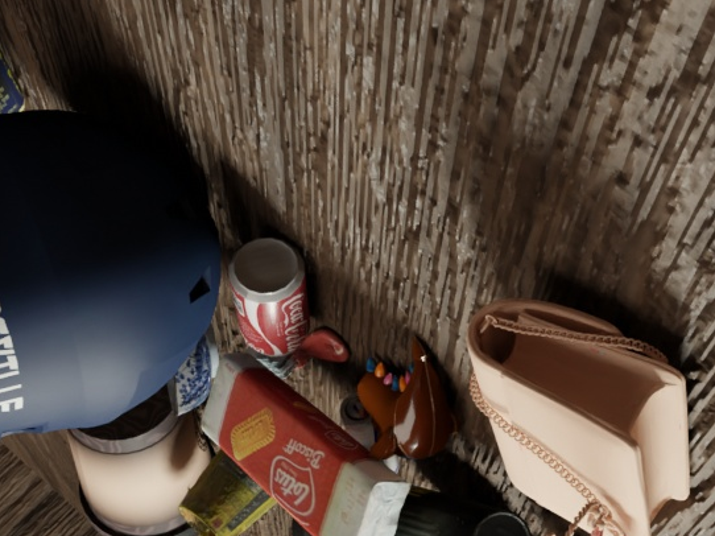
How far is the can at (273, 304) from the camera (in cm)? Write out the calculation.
Endpoints: (264, 237), (272, 357)
Actual span ~ 8.8 cm
Span in the image = sqrt((272 - 264)**2 + (357 - 237)**2) = 120 px
Focal length ~ 1210 px
Distance = focal length * actual span / span in the image = 1210 * 8.8 / 120 = 88.7 cm
